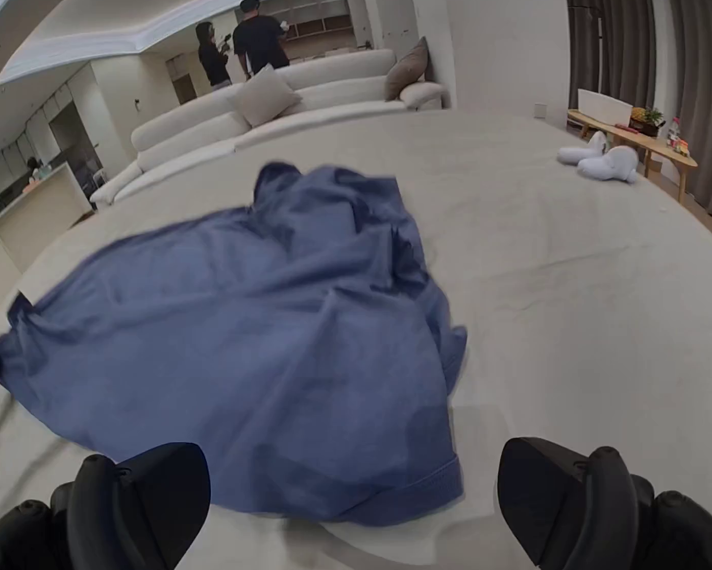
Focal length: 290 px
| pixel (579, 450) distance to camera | 115 mm |
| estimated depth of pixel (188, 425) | 158 mm |
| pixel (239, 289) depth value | 235 mm |
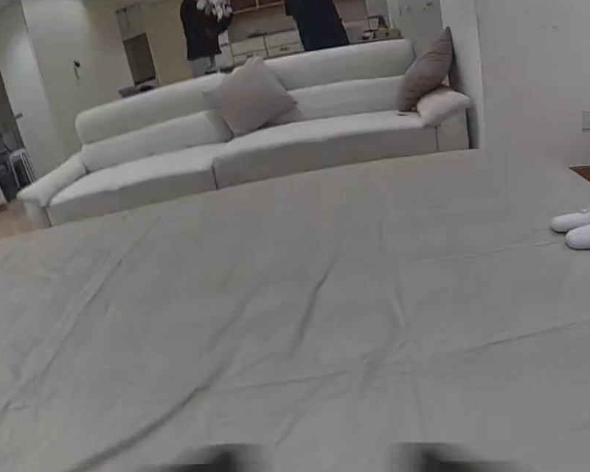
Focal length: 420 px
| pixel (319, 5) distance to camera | 2856 mm |
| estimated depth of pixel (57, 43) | 4724 mm |
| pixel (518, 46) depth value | 1576 mm |
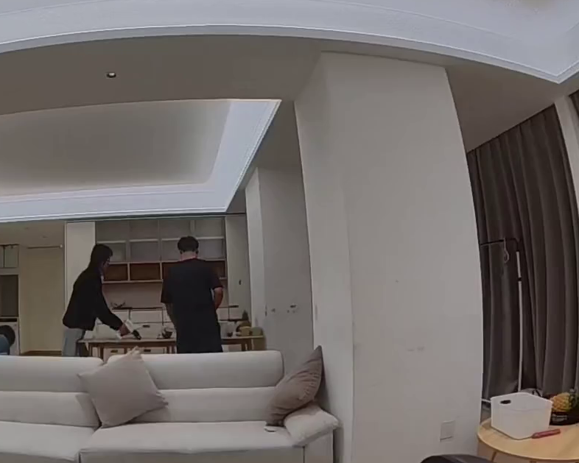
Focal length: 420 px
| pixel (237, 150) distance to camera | 4085 mm |
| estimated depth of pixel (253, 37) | 2003 mm |
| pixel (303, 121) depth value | 2616 mm |
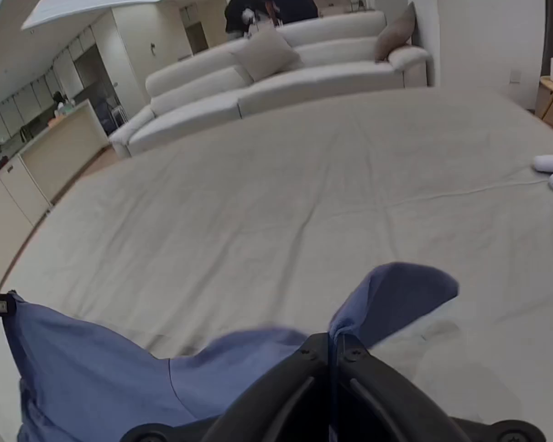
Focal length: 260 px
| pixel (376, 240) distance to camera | 308 mm |
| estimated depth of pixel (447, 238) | 270 mm |
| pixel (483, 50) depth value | 979 mm |
